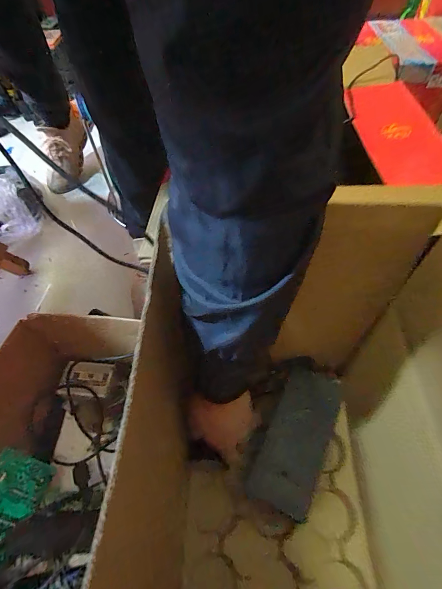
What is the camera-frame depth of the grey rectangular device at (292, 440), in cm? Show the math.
Opposite edges: (315, 363), (270, 507)
True size across the view ~ 23.9 cm
Size in pixels = sqrt((315 - 270)**2 + (507 - 363)**2) = 151 px
Focal length ~ 310 px
Distance = focal length * true size / size in pixels = 310 * 23.9 / 151 = 49.1 cm
